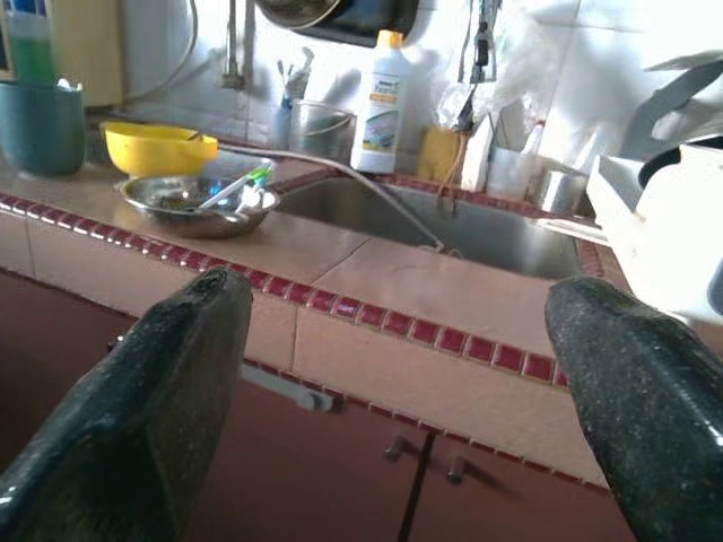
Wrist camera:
Find the distance between point (411, 277) and the camera. Give it in centimeters. A rough figure will do.
=> Roughly 40cm from the viewpoint.
Along the viewing direction, how far away is point (543, 136)? Give it in centimeters. A rough figure will do.
=> It's 74cm away.
Depth check: which is nearer the camera, point (676, 414) or point (99, 233)?
=> Point (676, 414) is closest.
Which one is more in the foreground, point (76, 115) or point (319, 80)?
=> Point (76, 115).
I'd like the distance from the camera to point (37, 232). Give it in centimeters. A rough figure will do.
=> Roughly 42cm from the viewpoint.
What is the distance between point (543, 136) and point (411, 277), measured point to point? Give it in centimeters. A rough figure will do.
=> Looks like 49cm.
Can you estimate how far point (319, 80) is from point (37, 232)? Give it in centimeters. A rough figure will do.
=> About 60cm, straight-line.
